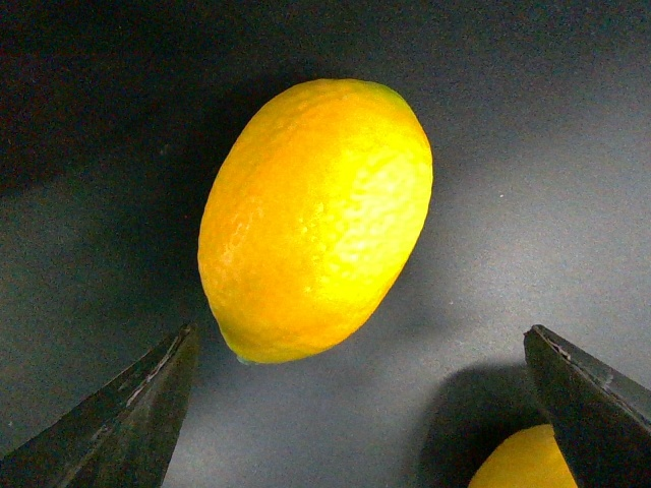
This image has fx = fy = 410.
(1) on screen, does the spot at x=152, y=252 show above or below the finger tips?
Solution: In the image, the spot at x=152, y=252 is above the finger tips.
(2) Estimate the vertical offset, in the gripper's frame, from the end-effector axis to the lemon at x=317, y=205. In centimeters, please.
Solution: Moving 3.4 cm up aligns it.
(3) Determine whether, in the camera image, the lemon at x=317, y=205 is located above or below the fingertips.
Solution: The lemon at x=317, y=205 appears above the fingertips in the camera image.
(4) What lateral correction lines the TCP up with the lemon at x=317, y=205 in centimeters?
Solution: Best guess: 1.0 cm left.
